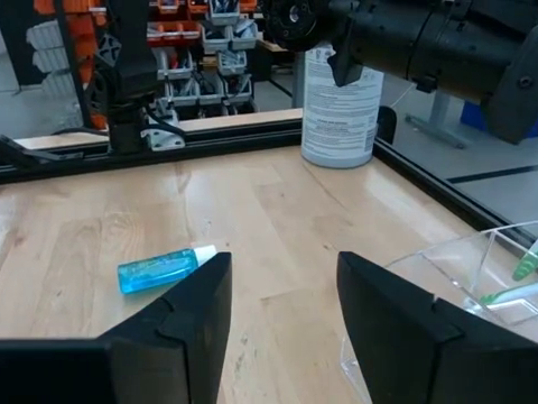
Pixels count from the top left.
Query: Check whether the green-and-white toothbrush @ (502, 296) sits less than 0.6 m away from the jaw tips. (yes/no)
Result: yes
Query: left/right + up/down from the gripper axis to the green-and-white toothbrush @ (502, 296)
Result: right: 0.201 m, then down: 0.123 m
